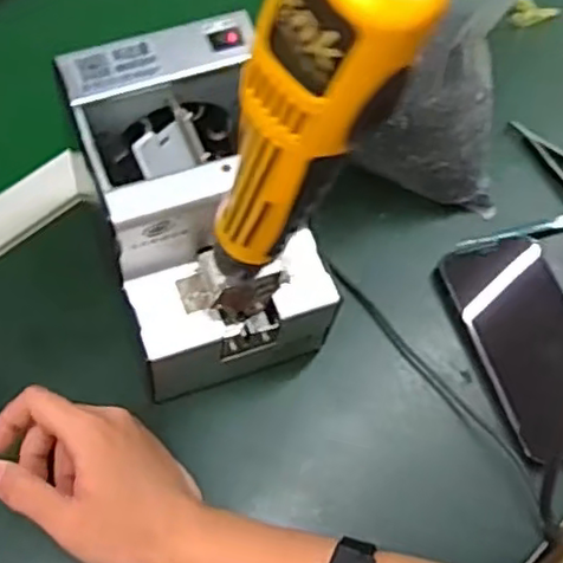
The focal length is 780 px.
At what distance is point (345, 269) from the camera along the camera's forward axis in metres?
0.56

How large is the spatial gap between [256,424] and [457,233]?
0.689 feet

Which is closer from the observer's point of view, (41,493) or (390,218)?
(41,493)

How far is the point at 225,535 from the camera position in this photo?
0.42 meters

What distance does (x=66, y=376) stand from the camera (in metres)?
0.52

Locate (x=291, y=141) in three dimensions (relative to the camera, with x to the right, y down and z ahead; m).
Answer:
(0.002, -0.043, 0.242)

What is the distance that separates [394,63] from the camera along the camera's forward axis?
0.20 metres

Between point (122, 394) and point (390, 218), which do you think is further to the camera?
point (390, 218)

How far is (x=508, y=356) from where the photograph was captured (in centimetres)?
55.2

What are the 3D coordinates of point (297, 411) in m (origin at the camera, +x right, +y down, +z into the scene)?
(0.009, 0.090, 0.534)

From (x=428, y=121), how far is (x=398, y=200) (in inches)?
3.33

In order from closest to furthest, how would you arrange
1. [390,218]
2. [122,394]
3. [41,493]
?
[41,493]
[122,394]
[390,218]

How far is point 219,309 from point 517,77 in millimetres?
373

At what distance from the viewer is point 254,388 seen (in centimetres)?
53.3

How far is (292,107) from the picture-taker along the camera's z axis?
230 mm

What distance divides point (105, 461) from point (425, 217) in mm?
314

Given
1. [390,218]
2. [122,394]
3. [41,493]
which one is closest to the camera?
[41,493]

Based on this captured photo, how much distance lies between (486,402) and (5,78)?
0.47 m

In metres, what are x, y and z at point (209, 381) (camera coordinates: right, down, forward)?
(-0.049, 0.068, 0.515)

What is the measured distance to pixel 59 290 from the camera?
1.780 ft

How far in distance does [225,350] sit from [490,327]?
201 mm

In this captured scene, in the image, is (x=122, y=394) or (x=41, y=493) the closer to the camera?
(x=41, y=493)

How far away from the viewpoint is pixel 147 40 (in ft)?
1.51
